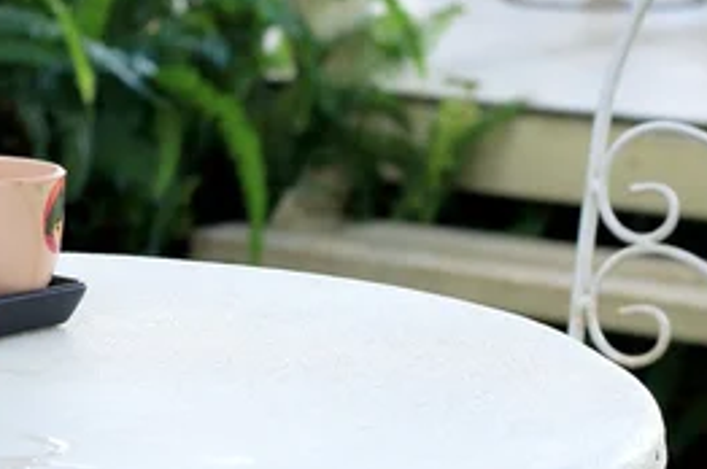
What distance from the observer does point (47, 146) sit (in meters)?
3.29

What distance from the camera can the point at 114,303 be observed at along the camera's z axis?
5.05ft

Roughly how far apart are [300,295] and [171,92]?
1.77 m

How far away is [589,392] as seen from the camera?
1359mm

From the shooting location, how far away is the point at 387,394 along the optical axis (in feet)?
4.37

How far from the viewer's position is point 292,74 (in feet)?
11.9

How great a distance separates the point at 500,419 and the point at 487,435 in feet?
0.12

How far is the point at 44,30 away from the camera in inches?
121

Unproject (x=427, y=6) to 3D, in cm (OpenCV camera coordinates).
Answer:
(15, -45, 506)

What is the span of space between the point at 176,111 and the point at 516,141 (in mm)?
513

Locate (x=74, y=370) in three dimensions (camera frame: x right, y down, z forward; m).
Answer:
(-0.15, 0.07, 1.36)

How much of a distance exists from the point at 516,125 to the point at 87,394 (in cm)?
225

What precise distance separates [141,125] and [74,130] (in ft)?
0.51

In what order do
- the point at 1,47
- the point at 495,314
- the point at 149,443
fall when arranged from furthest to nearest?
the point at 1,47 > the point at 495,314 > the point at 149,443

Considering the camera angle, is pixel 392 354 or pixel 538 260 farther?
pixel 538 260

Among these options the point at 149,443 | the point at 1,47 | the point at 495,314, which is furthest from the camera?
the point at 1,47

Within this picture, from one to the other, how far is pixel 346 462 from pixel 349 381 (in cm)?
16

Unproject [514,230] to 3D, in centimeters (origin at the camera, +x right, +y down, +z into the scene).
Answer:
(23, -1, 361)

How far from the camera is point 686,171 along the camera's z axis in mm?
3358

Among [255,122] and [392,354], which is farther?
[255,122]

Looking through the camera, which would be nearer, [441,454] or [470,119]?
[441,454]

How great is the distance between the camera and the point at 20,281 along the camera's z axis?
1419mm

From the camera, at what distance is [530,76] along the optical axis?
3853 millimetres
